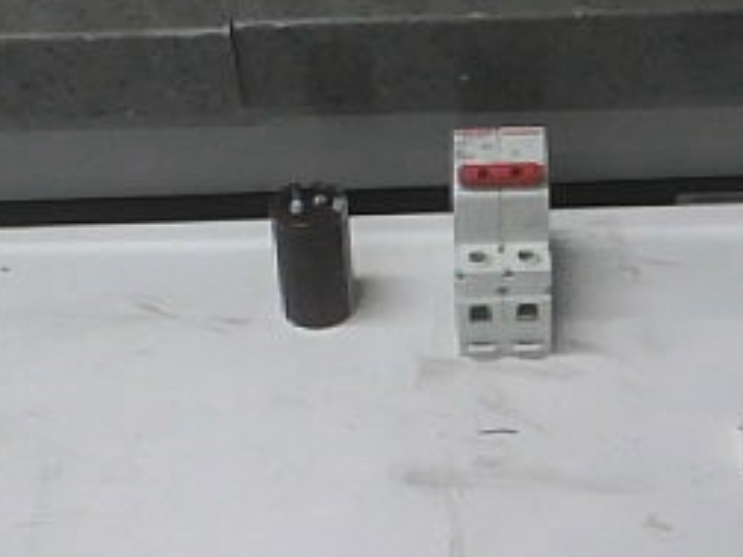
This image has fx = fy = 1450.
Q: Direction check: does moving the breaker near x=499, y=243 to the cylinder near x=314, y=254 mean going left or right in the image?
A) left
B) right
A: A
Q: Hey, quick question: would the cylinder near x=314, y=254 be too wide for the gripper if the fingers open to 6.9 centimetres?
A) No
B) Yes
A: A
Q: Does the breaker near x=499, y=243 have a width larger than 1.6 centimetres?
A) Yes
B) No
A: A
